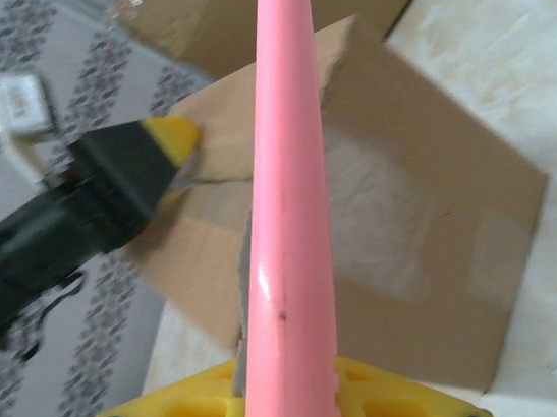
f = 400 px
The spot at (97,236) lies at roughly 10 inches from the camera.
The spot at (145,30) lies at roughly 14 inches from the camera.
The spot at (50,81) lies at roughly 28 inches from the camera.
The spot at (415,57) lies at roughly 14 inches from the camera.
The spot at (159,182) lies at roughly 9 inches from the camera.
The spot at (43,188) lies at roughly 10 inches from the camera.
